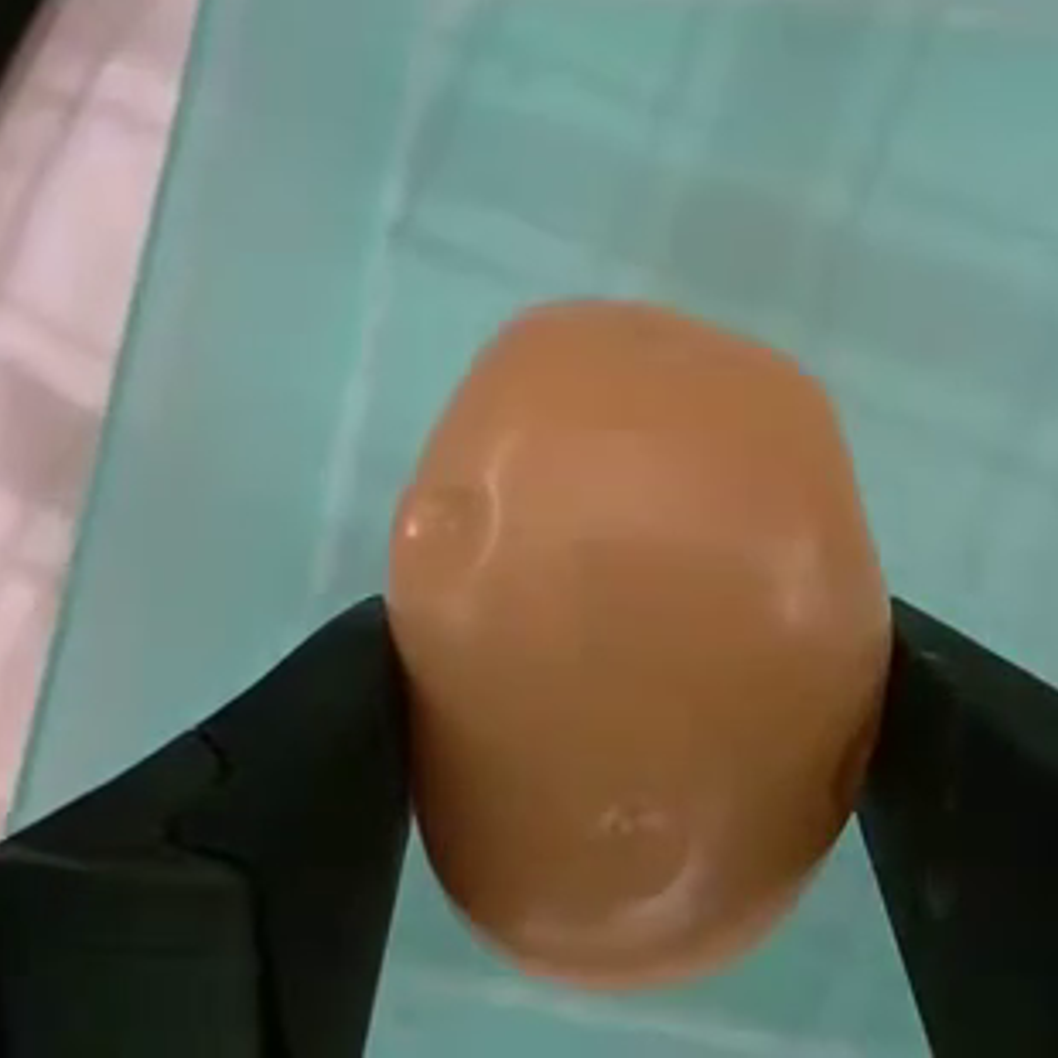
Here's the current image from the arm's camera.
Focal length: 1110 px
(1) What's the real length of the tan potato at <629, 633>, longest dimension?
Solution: 5.7 cm.
